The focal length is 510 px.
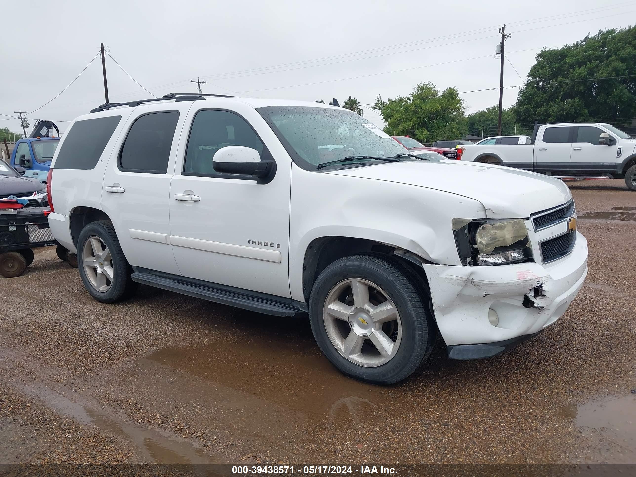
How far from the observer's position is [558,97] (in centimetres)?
4678

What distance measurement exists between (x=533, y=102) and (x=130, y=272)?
5023 cm

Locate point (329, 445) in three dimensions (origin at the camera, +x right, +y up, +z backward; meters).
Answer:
(0.06, -1.09, -2.68)

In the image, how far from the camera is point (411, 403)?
3076 millimetres

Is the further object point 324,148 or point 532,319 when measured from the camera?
point 324,148

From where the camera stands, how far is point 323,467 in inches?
98.8

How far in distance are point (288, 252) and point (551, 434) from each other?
6.28 feet

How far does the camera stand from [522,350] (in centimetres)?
375

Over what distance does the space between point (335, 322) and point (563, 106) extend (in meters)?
49.4

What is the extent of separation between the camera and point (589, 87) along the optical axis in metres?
45.8

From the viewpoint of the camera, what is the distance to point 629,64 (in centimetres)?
4475

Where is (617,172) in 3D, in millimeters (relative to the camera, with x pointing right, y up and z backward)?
(8726, 1918, -14781)

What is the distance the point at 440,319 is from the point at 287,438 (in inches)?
43.0

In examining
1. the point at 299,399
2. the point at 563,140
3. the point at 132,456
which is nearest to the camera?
the point at 132,456

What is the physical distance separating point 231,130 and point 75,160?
221cm

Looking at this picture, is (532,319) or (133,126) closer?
(532,319)

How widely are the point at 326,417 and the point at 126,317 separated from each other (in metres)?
2.67

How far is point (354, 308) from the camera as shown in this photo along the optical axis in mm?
3283

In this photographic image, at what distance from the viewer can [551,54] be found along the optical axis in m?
47.3

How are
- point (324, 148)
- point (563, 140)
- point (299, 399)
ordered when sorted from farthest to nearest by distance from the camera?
1. point (563, 140)
2. point (324, 148)
3. point (299, 399)

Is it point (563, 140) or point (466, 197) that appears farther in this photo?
point (563, 140)

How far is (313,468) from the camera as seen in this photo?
2.51 meters

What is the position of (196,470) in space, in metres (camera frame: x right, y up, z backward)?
(-0.61, -1.16, -2.53)
